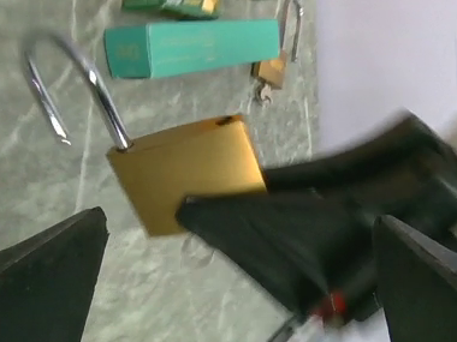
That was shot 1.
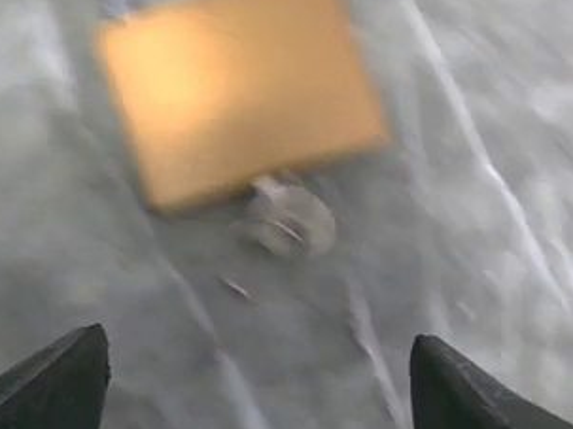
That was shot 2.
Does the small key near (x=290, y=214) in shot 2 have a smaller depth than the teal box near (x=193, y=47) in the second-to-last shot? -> Yes
